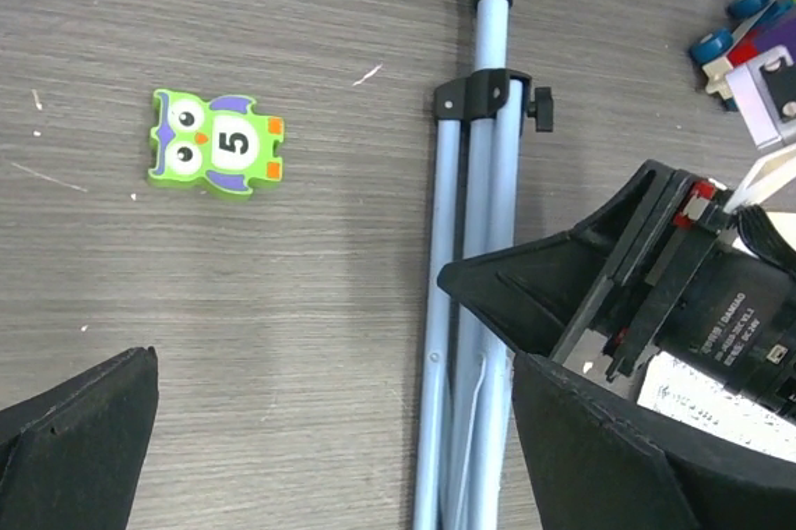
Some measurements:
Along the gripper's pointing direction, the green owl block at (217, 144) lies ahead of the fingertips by 17.9cm.
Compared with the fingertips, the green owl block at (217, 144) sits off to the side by 6.3cm left.
